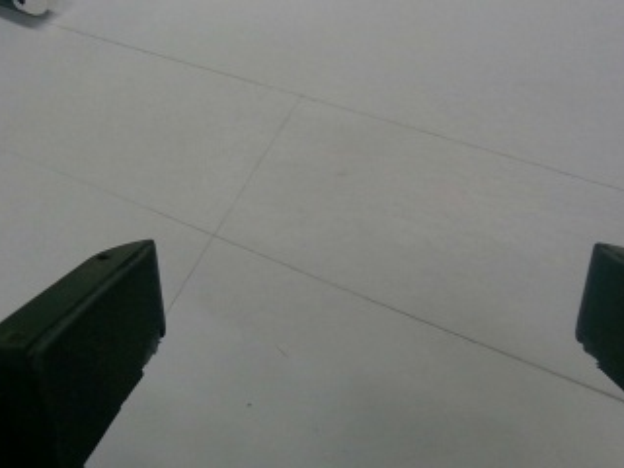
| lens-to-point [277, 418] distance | 0.16 m |
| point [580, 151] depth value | 0.20 m |
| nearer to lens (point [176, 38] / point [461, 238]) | point [461, 238] |
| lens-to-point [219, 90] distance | 0.24 m |
